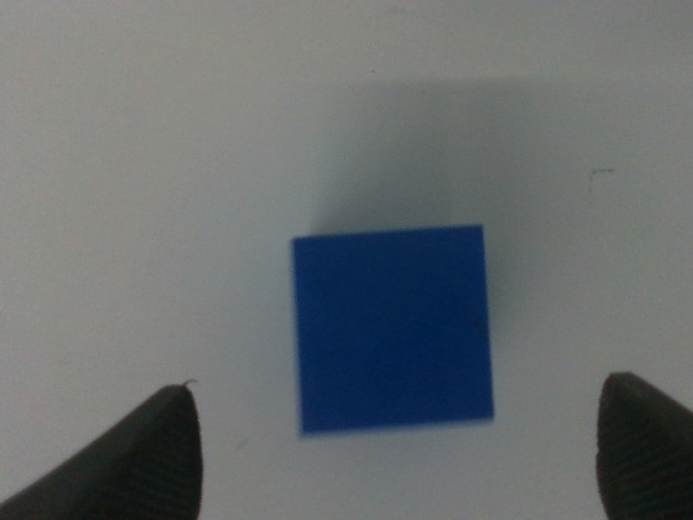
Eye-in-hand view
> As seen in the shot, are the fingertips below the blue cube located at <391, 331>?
yes
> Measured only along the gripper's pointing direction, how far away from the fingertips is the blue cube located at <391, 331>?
5.1 centimeters
